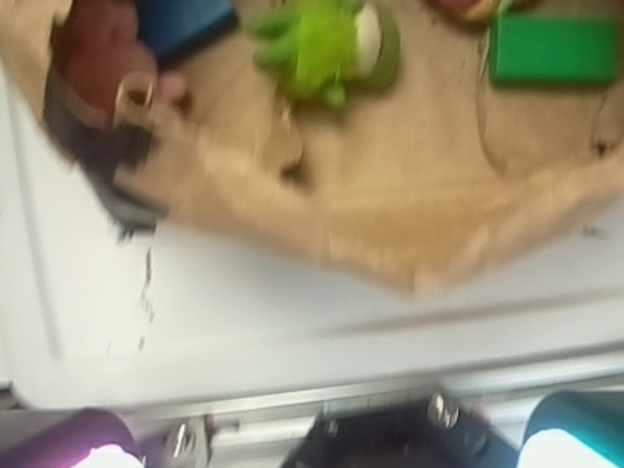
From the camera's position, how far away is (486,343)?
285 millimetres

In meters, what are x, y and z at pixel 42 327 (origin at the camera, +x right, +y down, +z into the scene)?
(-0.163, 0.056, 0.302)

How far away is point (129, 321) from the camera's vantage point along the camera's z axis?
0.984 ft

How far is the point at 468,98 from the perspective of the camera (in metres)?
0.280

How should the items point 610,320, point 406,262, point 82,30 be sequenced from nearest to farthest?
point 406,262
point 82,30
point 610,320

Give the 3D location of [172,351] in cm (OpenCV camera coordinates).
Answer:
(-8.3, 6.9, 29.9)

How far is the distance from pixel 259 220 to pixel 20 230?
21.6 cm

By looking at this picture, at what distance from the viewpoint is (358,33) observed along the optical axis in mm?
245

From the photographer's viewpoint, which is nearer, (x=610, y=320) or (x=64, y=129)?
(x=64, y=129)

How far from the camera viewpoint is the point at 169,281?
298 mm

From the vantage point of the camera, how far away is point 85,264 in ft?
0.984

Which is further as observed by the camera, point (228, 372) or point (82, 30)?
point (228, 372)

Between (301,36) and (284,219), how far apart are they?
124 mm

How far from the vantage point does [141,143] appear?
0.498 feet

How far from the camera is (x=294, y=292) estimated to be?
29.3 cm

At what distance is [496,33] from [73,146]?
0.700 ft

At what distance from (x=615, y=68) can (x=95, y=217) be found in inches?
11.73

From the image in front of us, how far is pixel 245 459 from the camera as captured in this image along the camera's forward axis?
1.009 feet

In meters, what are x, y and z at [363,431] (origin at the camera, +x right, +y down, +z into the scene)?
(0.030, 0.114, 0.290)

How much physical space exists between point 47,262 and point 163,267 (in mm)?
71

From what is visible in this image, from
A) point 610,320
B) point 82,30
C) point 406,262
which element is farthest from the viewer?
point 610,320

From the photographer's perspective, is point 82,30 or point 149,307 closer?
point 82,30
